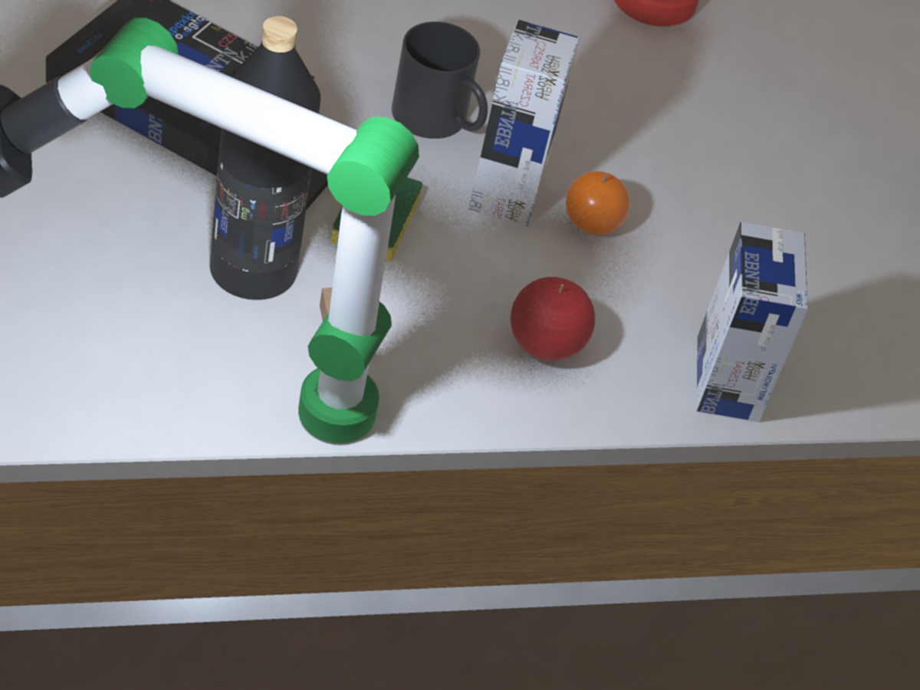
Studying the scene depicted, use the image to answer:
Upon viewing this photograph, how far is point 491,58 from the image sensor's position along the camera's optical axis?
2.207 m

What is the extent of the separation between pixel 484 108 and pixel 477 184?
0.306ft

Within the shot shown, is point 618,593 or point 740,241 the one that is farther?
point 740,241

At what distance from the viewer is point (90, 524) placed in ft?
8.950

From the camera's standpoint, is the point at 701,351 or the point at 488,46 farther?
the point at 488,46

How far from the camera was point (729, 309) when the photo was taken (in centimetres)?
182.4

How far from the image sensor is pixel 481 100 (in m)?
2.046

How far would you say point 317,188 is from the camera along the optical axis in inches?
79.28

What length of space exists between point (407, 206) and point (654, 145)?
32.5 centimetres

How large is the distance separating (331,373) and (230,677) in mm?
383

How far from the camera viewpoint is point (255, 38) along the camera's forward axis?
216.6 centimetres

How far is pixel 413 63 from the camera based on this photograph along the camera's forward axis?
6.687 feet

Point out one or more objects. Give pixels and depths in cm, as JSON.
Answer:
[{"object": "bottle", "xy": [263, 181], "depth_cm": 178.8}]

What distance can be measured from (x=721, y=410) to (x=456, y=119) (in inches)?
17.58

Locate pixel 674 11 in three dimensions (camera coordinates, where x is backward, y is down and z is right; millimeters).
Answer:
(-2274, -391, 252)

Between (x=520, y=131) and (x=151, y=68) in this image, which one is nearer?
(x=151, y=68)

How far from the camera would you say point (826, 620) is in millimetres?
1506

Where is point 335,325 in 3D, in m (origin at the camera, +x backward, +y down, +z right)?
(-1.714, -0.017, -0.110)
